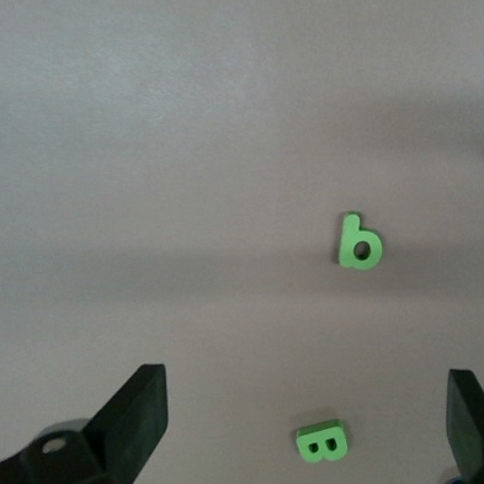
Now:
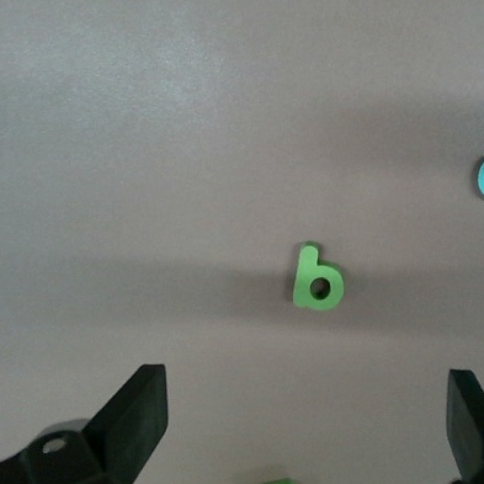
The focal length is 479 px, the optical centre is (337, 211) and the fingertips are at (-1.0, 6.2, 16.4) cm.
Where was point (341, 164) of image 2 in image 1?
[376, 144]
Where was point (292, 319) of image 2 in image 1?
[336, 278]
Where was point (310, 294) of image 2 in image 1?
[354, 256]
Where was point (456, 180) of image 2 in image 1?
[474, 154]
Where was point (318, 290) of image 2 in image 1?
[360, 251]
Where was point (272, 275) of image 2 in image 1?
[320, 241]
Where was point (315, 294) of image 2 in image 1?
[358, 255]
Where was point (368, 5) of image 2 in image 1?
[395, 8]
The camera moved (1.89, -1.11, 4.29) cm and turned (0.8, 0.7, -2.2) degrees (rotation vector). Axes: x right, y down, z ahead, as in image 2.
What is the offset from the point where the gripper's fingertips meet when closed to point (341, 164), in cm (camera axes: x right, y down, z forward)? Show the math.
Match in image 1: (376, 144)
Lens distortion: small
Corrected for the turn = (376, 144) rotated by (-0.8, -0.7, 2.2) degrees = (372, 152)
Shift in x = 372 - 341 = 31 px
Pixels from centre = 372 - 337 = 35 px
Depth = (focal length * move right - pixels from centre * move ahead) / shift = (479 * 1.89 - 35 * 4.29) / 31 = (905.31 - 150.15) / 31 = 755.16 / 31 = 24.4 cm
Right of the camera = (x - centre x) * depth / focal length = (341 - 337) * 24.4 / 479 = 0.2 cm
Down from the camera = (y - centre y) * depth / focal length = (164 - 211) * 24.4 / 479 = -2.4 cm
From the fingertips = (right, down, depth) - fingertips = (0.2, -2.4, 24.4) - (-1.0, 6.2, 16.4) = (1.2, -8.6, 8.0) cm
Would closing now pinch that exact spot? no
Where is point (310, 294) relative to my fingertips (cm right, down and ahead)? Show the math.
Match in image 1: (354, 256)
Lens distortion: small
Corrected for the turn = (354, 256) rotated by (-0.8, -0.7, 2.2) degrees = (346, 263)
Shift in x = 346 - 310 = 36 px
Pixels from centre = 346 - 337 = 9 px
Depth = (focal length * move right - pixels from centre * move ahead) / shift = (479 * 1.89 - 9 * 4.29) / 36 = (905.31 - 38.61) / 36 = 866.7 / 36 = 24.1 cm
Right of the camera = (x - centre x) * depth / focal length = (310 - 337) * 24.1 / 479 = -1.4 cm
Down from the camera = (y - centre y) * depth / focal length = (294 - 211) * 24.1 / 479 = 4.2 cm
From the fingertips = (right, down, depth) - fingertips = (-1.4, 4.2, 24.1) - (-1.0, 6.2, 16.4) = (-0.4, -2.0, 7.7) cm
Would closing now pinch that exact spot? no
